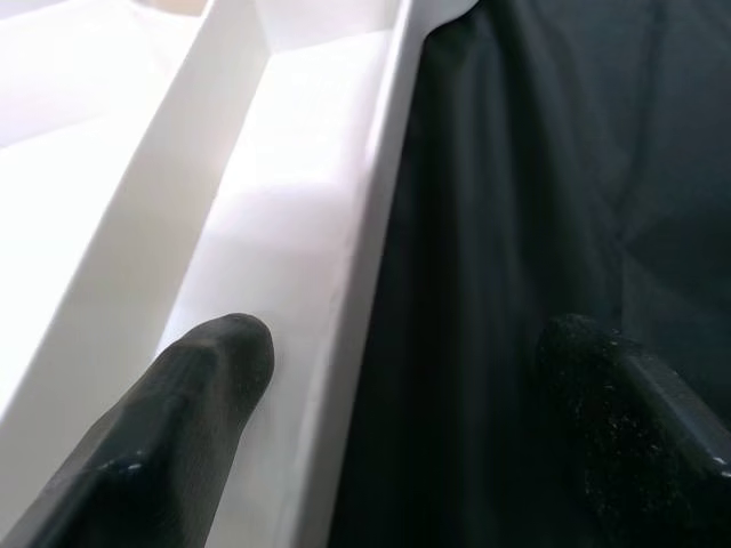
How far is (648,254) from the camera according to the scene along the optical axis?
0.120 meters

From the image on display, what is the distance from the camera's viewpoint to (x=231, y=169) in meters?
0.163

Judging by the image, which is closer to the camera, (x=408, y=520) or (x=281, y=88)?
(x=408, y=520)

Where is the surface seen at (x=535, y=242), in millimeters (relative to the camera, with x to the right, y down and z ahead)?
(44, -8, 126)

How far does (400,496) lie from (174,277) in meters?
0.090

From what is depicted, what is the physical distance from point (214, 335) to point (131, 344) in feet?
0.158

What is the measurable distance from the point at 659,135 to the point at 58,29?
0.704ft

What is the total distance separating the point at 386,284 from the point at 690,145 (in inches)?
3.87

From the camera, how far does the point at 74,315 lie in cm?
10.3

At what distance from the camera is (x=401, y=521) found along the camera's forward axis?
0.093m

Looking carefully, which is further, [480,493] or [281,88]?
[281,88]

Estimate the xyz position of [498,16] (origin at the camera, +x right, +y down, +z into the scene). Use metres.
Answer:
(0.050, -0.099, 0.178)

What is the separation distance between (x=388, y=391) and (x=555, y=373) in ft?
0.119

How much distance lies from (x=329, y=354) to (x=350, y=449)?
0.029 metres

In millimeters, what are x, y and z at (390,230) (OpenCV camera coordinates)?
(6, -13, 136)

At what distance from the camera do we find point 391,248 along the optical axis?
13.3 centimetres

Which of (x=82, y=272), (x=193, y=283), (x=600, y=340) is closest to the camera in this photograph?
(x=600, y=340)

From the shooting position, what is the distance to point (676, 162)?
134 millimetres

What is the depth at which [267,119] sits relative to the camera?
0.172m

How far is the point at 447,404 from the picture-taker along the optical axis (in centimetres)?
10.3

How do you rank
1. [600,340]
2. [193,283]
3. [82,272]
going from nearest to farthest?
[600,340]
[82,272]
[193,283]

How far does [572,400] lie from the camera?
0.085 m
